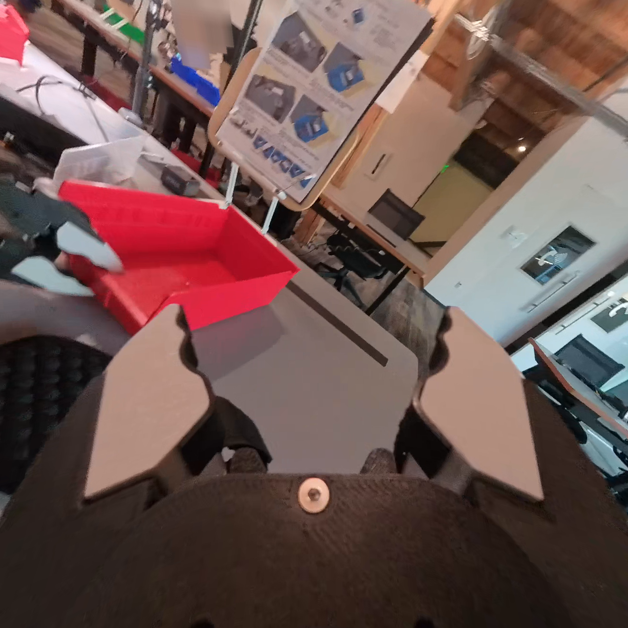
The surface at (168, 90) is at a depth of 205cm.
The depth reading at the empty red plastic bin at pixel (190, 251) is 53cm.
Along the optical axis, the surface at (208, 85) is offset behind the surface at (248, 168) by 142cm.
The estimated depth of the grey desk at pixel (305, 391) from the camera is 44cm.
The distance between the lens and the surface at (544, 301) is 405cm.
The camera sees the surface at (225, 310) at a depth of 41cm.
